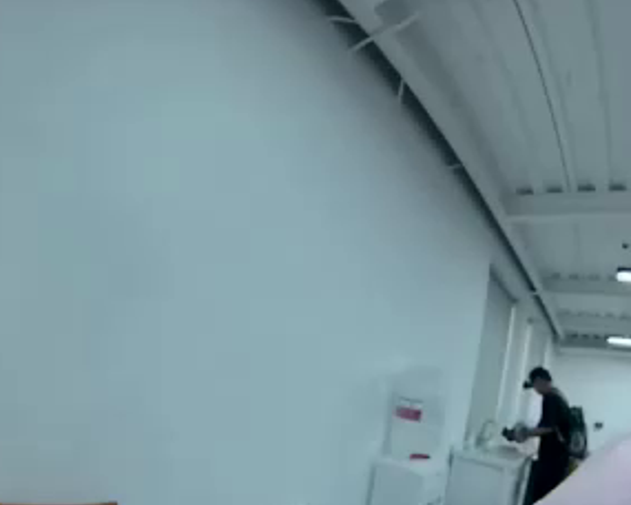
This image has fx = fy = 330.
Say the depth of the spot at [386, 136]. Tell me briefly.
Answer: Around 1.77 m.
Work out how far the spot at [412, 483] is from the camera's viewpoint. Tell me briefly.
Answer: The camera is 1.20 m from the spot at [412, 483].
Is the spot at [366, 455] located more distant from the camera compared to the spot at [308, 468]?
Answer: Yes.
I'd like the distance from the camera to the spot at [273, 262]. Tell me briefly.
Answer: 1.23 m or so.
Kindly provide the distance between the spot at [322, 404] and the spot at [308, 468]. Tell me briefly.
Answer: They're about 0.27 m apart.
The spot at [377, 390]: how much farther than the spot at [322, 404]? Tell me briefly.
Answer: About 0.24 m.
